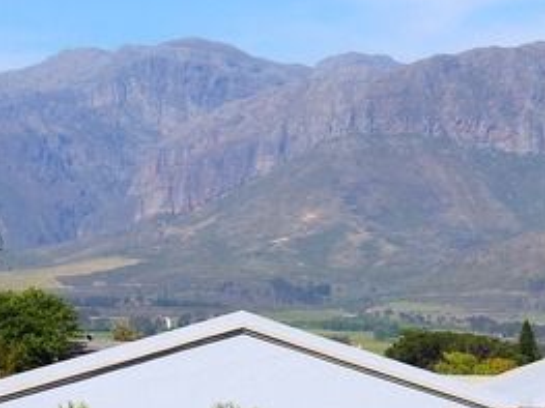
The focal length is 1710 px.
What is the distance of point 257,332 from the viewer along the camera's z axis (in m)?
57.0

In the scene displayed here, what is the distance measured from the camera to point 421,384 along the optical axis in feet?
185

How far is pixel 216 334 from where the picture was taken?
2226 inches

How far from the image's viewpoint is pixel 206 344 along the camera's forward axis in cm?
5665

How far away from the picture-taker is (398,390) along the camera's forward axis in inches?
2226

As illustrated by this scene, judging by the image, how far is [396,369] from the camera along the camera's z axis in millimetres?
56602

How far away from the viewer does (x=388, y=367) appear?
5656cm

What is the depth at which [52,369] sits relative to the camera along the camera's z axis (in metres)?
54.9

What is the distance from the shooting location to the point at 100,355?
55.3m
